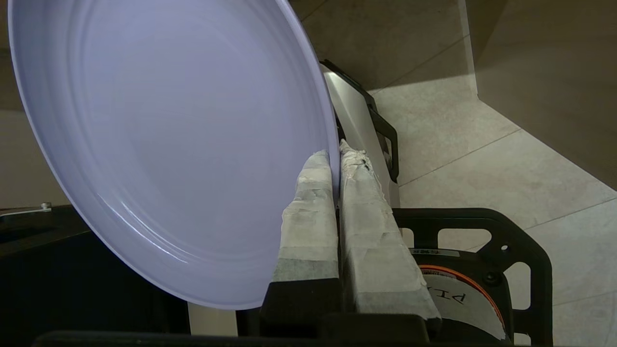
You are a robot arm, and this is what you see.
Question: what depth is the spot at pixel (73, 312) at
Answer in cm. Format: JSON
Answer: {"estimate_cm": 25}

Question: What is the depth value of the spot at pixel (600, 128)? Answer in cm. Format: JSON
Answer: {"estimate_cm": 33}

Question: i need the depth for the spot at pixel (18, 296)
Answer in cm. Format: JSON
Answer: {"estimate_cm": 22}

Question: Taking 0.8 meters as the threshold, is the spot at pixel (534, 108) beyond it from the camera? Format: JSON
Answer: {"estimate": false}

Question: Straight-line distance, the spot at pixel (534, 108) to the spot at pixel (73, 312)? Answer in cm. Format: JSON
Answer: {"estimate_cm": 64}

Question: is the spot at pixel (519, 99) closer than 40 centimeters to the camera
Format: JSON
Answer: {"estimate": false}

